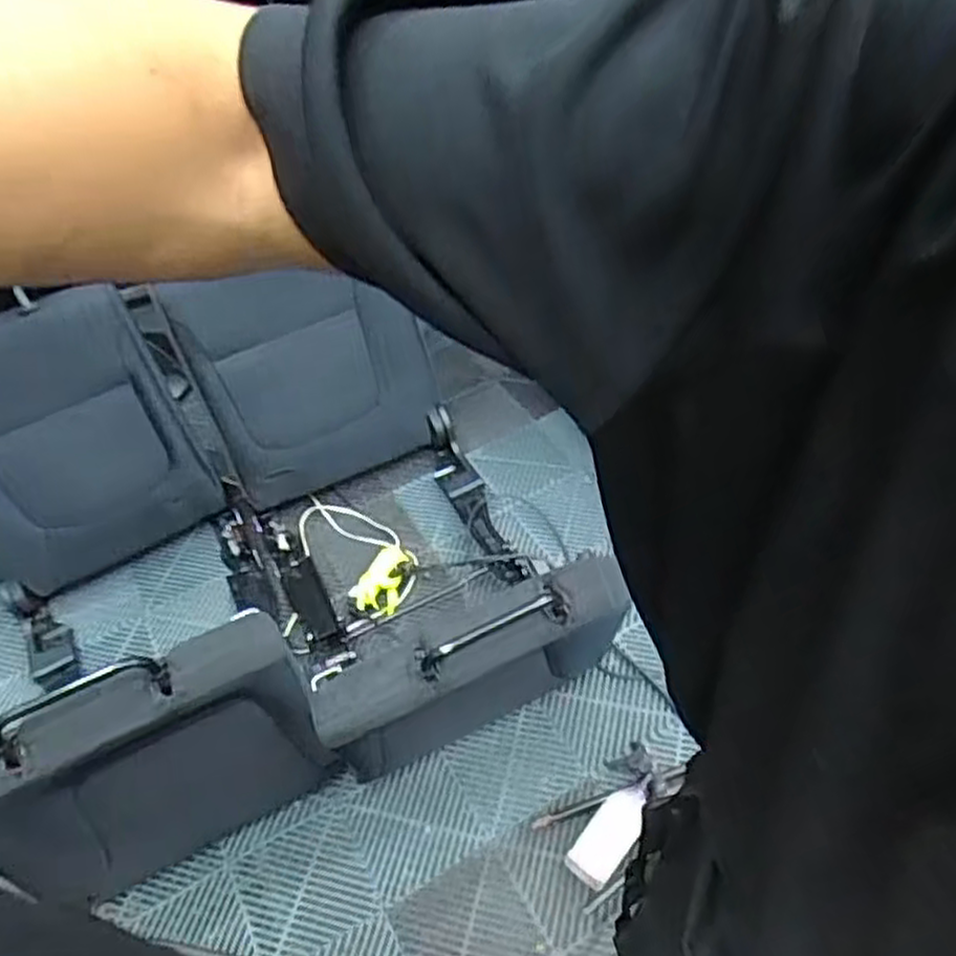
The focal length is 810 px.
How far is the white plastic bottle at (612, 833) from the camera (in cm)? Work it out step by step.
Edge pixels: (649, 777), (578, 879)
True size ~ 19.6 cm
Size in pixels = sqrt((649 - 578)**2 + (879 - 777)**2) = 124 px
Depth = focal length * true size / size in pixels = 810 * 19.6 / 124 = 128.0 cm
